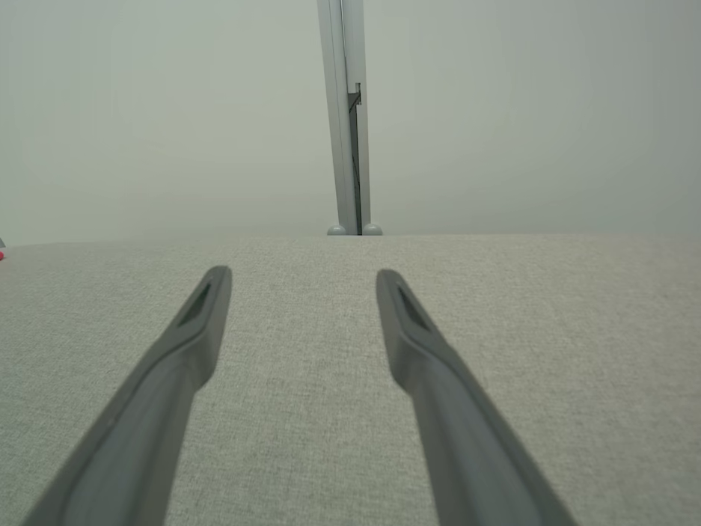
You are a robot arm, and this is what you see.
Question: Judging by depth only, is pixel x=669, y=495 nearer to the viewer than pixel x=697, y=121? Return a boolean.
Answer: True

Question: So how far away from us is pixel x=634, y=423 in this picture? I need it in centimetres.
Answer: Roughly 20.5 cm from the viewpoint.

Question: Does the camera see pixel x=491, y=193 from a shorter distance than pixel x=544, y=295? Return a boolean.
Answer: False

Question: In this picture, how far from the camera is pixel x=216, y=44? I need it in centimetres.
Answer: Roughly 57.6 cm.

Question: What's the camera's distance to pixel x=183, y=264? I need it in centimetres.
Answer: 38.6 cm, roughly.

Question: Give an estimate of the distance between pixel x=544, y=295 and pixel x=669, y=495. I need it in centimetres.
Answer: Somewhere around 15.3 cm.

